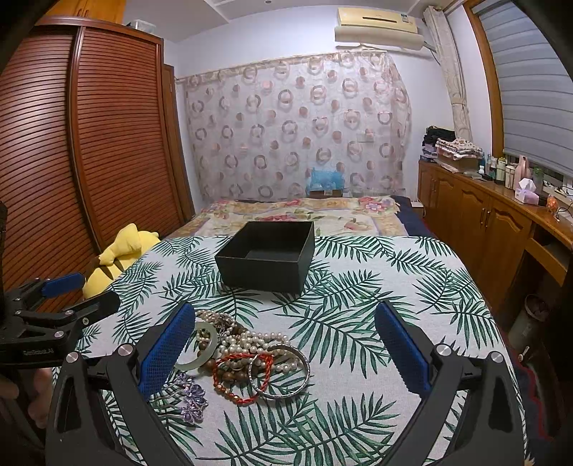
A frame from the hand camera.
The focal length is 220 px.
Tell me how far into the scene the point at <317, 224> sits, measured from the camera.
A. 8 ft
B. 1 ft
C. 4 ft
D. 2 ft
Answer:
C.
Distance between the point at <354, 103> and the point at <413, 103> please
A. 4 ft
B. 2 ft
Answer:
B.
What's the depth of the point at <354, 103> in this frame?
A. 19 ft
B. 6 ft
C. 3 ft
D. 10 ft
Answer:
B.
